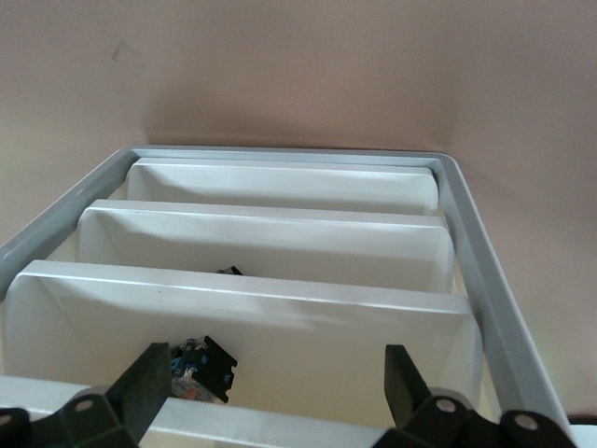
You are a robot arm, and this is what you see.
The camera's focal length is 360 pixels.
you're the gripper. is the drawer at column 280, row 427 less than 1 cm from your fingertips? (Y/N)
N.
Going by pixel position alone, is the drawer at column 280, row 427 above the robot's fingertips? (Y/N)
N.
